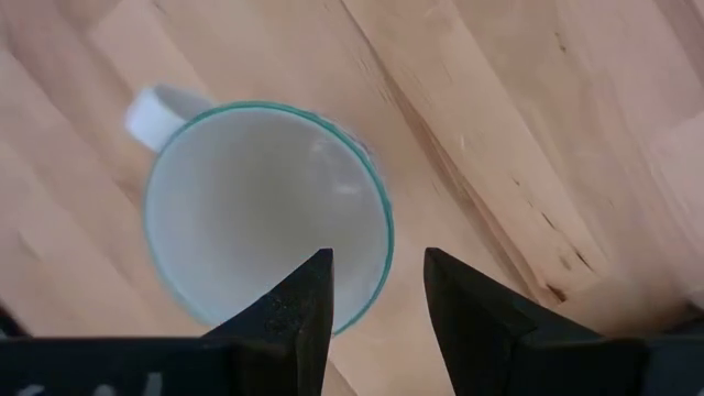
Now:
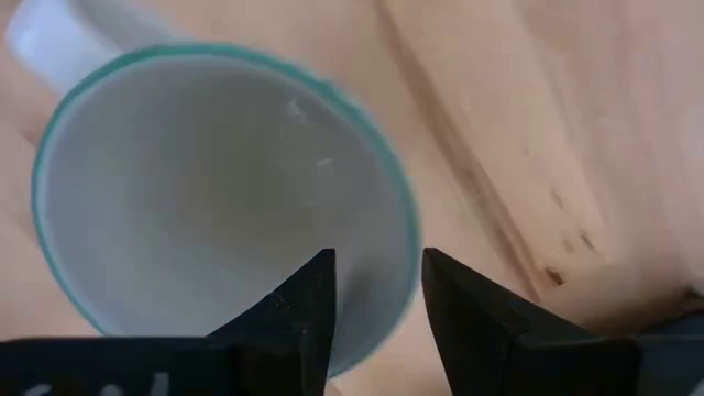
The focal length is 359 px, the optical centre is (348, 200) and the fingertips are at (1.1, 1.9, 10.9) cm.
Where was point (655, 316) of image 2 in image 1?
[658, 325]
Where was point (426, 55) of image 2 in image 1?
[424, 107]
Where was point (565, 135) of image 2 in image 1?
[549, 166]
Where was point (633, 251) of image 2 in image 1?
[627, 267]
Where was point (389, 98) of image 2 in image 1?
[397, 141]
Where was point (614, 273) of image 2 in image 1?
[612, 288]
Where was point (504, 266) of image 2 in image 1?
[509, 281]
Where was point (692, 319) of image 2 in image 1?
[694, 326]
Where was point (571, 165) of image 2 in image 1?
[557, 191]
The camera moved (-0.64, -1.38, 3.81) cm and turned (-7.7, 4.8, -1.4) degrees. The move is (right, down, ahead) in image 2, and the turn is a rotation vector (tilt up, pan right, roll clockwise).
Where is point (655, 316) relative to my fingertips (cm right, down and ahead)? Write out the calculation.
Match in image 1: (658, 325)
Lens distortion: small
With the camera's turn undone = (658, 325) rotated by (7.7, -4.8, 1.4) degrees = (597, 273)
Parallax in x = 597 - 655 = -58 px
Pixels from centre = 597 - 348 = 249 px
Depth = (focal length * move right - pixels from centre * move ahead) / parallax = (359 * (-0.64) - 249 * 3.81) / (-58) = (-229.76 - 948.69) / (-58) = -1178.45 / (-58) = 20.3 cm
Right of the camera = (x - centre x) * depth / focal length = (655 - 348) * 20.3 / 359 = 17.4 cm
Down from the camera = (y - centre y) * depth / focal length = (316 - 200) * 20.3 / 359 = 6.6 cm
Offset = (right, down, depth) - fingertips = (17.4, 6.6, 20.3) - (1.1, 1.9, 10.9) = (16.3, 4.7, 9.4) cm
Between the fingers? no
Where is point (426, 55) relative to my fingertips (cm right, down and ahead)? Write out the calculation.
Match in image 1: (424, 107)
Lens distortion: small
With the camera's turn undone = (424, 107) rotated by (7.7, -4.8, 1.4) degrees = (399, 57)
Parallax in x = 399 - 426 = -27 px
Pixels from centre = 399 - 348 = 51 px
Depth = (focal length * move right - pixels from centre * move ahead) / parallax = (359 * (-0.64) - 51 * 3.81) / (-27) = (-229.76 - 194.31) / (-27) = -424.07 / (-27) = 15.7 cm
Right of the camera = (x - centre x) * depth / focal length = (426 - 348) * 15.7 / 359 = 3.4 cm
Down from the camera = (y - centre y) * depth / focal length = (55 - 200) * 15.7 / 359 = -6.3 cm
Offset = (right, down, depth) - fingertips = (3.4, -6.3, 15.7) - (1.1, 1.9, 10.9) = (2.3, -8.2, 4.8) cm
Between the fingers? no
